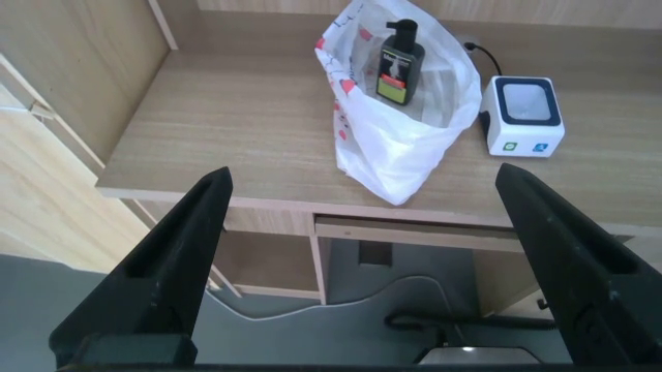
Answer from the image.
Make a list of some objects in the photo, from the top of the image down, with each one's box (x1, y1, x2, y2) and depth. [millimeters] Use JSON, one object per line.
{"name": "white plastic bag", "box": [315, 0, 481, 205], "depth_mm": 409}
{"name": "black pump bottle", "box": [377, 19, 425, 105], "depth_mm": 502}

